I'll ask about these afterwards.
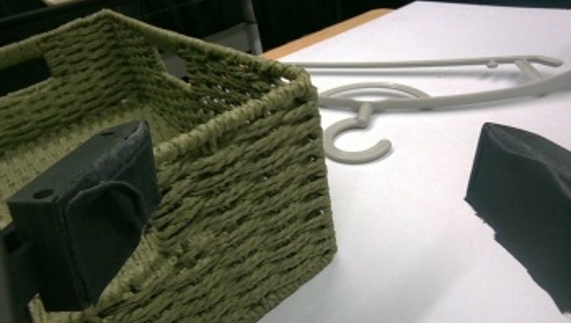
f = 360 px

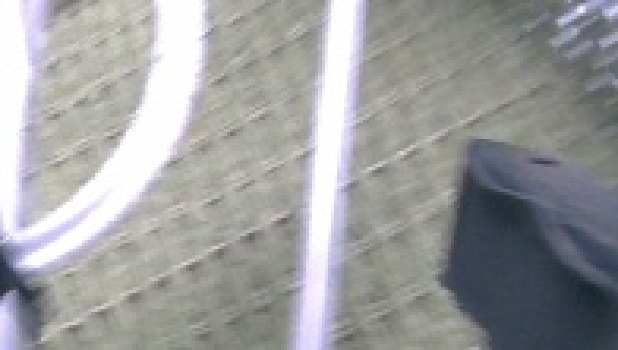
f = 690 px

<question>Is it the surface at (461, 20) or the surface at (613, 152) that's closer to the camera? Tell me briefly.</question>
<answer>Going with the surface at (613, 152).</answer>
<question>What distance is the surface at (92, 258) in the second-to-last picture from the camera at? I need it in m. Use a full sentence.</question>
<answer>The surface at (92, 258) in the second-to-last picture sits about 0.069 m away.</answer>
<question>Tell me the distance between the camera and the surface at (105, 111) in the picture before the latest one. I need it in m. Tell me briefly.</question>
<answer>Around 0.453 m.</answer>
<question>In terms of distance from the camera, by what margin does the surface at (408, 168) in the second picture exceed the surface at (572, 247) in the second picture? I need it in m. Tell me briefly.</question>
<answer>Looks like 0.175 m.</answer>
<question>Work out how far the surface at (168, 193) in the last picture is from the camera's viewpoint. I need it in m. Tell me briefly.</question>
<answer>Its depth is about 0.269 m.</answer>
